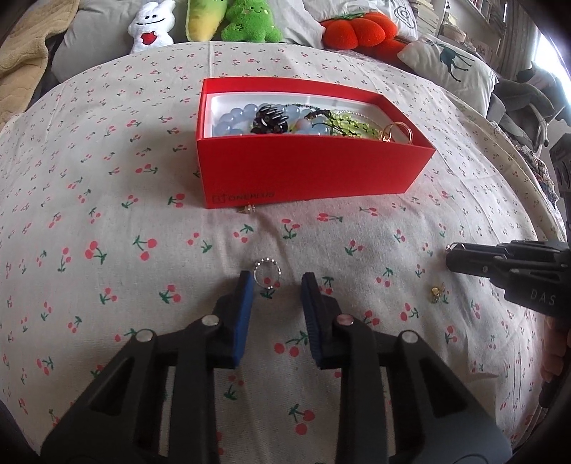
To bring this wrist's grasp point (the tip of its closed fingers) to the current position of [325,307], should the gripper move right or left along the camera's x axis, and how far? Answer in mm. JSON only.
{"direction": "right", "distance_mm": 21}

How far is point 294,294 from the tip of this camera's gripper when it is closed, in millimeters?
19

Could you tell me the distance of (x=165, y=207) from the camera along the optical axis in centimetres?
13.2

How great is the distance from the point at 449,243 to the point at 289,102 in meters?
0.185

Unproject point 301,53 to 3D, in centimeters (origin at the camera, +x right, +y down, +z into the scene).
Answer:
(4.7, -31.8, 31.5)

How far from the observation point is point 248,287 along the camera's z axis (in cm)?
10.1

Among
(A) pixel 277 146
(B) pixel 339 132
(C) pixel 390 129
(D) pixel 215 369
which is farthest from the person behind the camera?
(C) pixel 390 129

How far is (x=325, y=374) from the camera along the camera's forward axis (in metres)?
0.090

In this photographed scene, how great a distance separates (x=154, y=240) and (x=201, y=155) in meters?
0.057

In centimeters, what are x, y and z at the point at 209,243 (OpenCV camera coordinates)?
(-3.8, 1.1, 12.3)

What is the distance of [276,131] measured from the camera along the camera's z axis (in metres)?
0.128

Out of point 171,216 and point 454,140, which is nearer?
point 171,216

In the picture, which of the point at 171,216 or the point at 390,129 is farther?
the point at 390,129

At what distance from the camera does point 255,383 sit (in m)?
0.083

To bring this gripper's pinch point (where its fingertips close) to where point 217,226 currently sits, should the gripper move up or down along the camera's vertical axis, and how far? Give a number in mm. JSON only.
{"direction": "up", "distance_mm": 34}

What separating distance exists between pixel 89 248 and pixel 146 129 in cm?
13.3

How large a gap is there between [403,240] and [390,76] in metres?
0.459

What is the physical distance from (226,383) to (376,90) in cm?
46.1

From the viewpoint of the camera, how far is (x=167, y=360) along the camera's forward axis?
6.1 cm

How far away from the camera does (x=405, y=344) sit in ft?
0.193

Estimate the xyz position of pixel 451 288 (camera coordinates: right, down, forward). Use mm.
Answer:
(135, 49, 124)

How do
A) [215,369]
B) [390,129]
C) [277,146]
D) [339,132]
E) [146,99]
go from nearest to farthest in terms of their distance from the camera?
[215,369] → [277,146] → [339,132] → [390,129] → [146,99]

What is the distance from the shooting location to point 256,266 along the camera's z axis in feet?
0.398

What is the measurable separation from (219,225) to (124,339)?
89 millimetres

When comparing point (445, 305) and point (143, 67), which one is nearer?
point (445, 305)

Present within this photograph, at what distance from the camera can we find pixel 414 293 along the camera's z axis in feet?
0.393

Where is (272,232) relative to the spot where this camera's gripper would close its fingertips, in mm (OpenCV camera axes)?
(-2, -30, 6)
